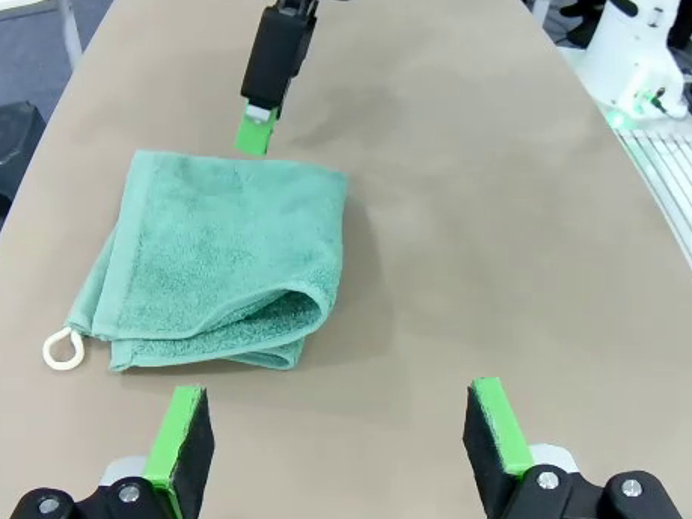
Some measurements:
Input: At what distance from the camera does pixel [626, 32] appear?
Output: Pixel [626, 32] appears at a camera distance of 0.713 m.
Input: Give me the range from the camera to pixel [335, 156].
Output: From the lens, pixel [335, 156] is about 0.480 m away.
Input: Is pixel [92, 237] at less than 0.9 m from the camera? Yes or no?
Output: Yes
